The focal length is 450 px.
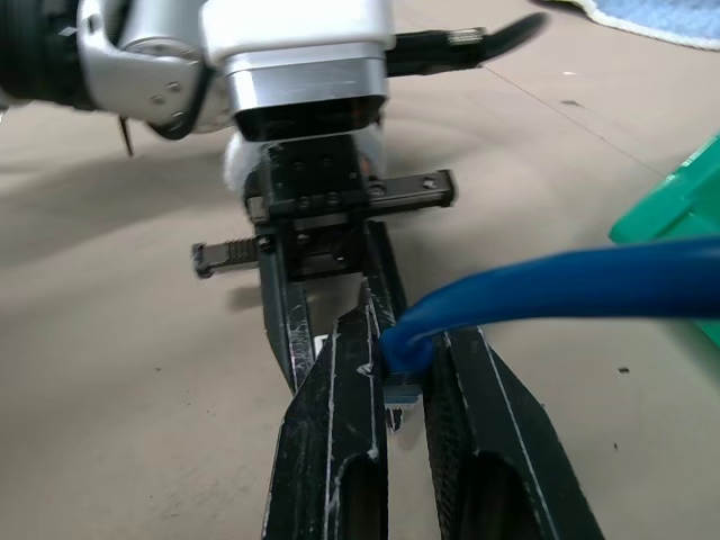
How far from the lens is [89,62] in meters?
0.18

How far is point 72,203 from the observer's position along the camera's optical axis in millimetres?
241

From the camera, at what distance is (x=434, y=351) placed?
73mm

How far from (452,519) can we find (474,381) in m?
0.02

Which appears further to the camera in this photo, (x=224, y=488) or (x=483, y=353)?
(x=224, y=488)

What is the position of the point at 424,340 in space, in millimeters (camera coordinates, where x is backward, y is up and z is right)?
(-68, -11, 11)

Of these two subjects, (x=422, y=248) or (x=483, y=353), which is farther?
(x=422, y=248)

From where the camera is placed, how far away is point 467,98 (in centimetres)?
29.8

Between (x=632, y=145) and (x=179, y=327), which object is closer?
(x=179, y=327)

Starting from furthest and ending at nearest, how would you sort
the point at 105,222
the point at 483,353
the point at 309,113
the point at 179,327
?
the point at 105,222 > the point at 179,327 > the point at 309,113 > the point at 483,353

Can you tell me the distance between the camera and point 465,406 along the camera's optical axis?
63mm

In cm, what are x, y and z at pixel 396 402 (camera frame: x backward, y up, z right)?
(-8.6, -2.5, 0.8)

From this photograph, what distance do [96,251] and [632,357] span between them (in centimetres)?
23.5

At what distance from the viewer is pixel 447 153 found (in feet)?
0.83

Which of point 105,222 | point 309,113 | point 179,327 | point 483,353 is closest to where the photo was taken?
point 483,353

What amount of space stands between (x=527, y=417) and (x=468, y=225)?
15.4 cm

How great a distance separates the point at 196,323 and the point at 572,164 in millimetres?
209

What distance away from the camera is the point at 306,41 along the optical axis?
0.10m

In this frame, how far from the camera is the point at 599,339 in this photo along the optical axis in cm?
16.3

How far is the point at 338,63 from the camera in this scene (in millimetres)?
107

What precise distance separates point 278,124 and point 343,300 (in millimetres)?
84

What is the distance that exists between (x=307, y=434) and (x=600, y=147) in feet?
0.84

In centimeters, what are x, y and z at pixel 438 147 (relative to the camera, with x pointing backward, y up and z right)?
(-25.8, 7.2, 4.9)
